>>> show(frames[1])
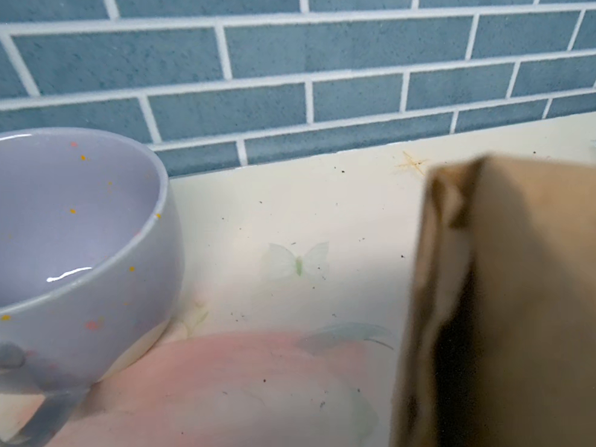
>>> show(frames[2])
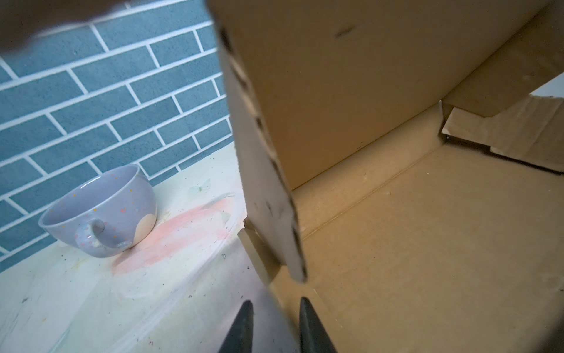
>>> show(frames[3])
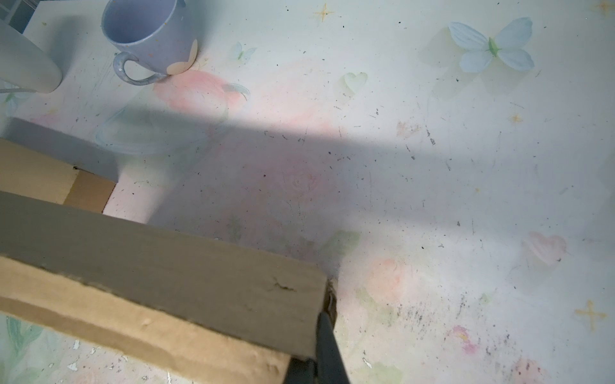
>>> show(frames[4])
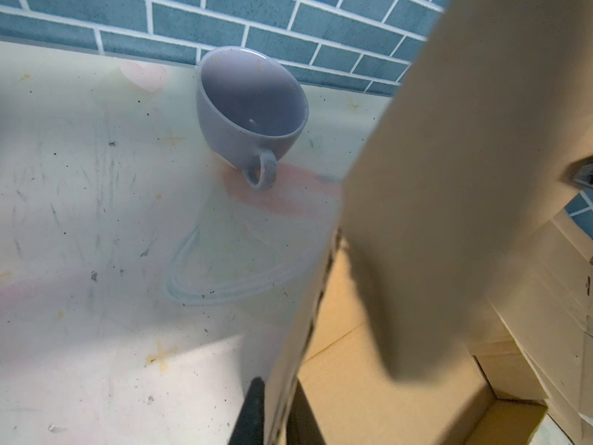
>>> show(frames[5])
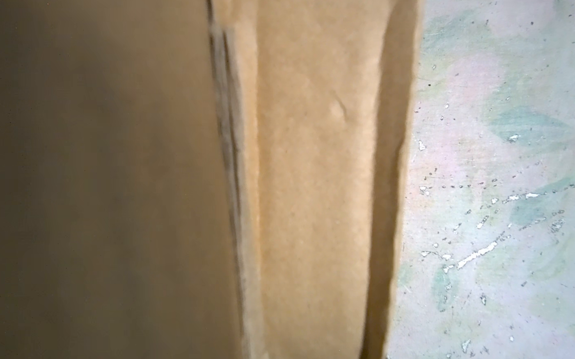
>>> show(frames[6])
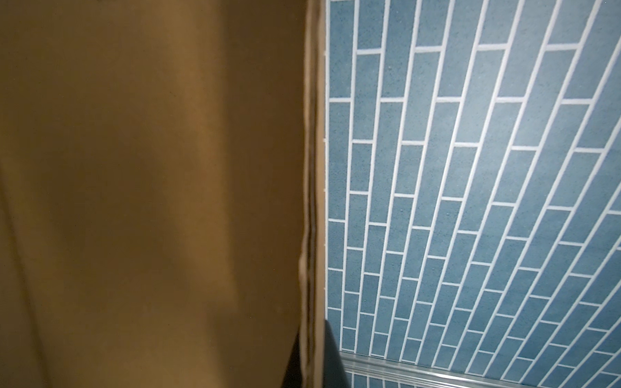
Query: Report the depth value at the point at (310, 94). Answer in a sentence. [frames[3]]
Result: The depth at the point at (310, 94) is 0.325 metres.
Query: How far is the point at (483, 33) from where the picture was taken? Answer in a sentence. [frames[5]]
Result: The estimated depth of the point at (483, 33) from the camera is 0.186 metres.
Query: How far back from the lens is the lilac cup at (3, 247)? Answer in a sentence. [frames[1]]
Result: Seen from the camera, the lilac cup at (3, 247) lies at a depth of 0.250 metres.
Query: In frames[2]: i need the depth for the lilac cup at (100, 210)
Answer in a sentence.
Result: Relative to the camera, the lilac cup at (100, 210) sits at a depth of 0.222 metres.
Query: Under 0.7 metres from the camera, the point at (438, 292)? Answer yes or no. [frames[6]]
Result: Yes.
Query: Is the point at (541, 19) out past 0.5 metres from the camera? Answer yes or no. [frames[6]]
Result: No.
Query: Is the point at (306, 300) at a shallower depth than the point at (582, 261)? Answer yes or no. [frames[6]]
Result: Yes.
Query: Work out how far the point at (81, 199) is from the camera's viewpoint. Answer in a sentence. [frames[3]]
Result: In camera coordinates, the point at (81, 199) has a depth of 0.299 metres.
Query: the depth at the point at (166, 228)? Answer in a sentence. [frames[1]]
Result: The point at (166, 228) sits 0.197 metres from the camera.
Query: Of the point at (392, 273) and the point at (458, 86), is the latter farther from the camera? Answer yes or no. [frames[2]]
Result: Yes.
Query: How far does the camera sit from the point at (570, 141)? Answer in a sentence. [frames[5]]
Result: The depth of the point at (570, 141) is 0.179 metres.
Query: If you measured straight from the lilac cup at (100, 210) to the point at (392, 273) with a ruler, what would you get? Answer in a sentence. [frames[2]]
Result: From the lilac cup at (100, 210) to the point at (392, 273) it is 0.302 metres.
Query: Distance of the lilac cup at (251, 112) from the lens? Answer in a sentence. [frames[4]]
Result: Measured from the camera, the lilac cup at (251, 112) is 0.329 metres away.
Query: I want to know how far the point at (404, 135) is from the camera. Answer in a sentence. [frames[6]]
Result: Seen from the camera, the point at (404, 135) lies at a depth of 0.391 metres.
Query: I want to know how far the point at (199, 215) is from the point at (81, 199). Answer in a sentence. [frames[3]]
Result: In the real scene, the point at (199, 215) and the point at (81, 199) are separated by 0.161 metres, point to point.
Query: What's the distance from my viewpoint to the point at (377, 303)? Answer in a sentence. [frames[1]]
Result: The point at (377, 303) has a depth from the camera of 0.243 metres.
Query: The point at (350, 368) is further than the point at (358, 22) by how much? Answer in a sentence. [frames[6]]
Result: From the viewpoint, the point at (350, 368) is farther than the point at (358, 22) by approximately 0.304 metres.
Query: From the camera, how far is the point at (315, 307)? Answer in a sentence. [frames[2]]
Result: Seen from the camera, the point at (315, 307) lies at a depth of 0.137 metres.
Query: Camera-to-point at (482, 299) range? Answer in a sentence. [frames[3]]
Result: The z-distance from the camera to the point at (482, 299) is 0.235 metres.
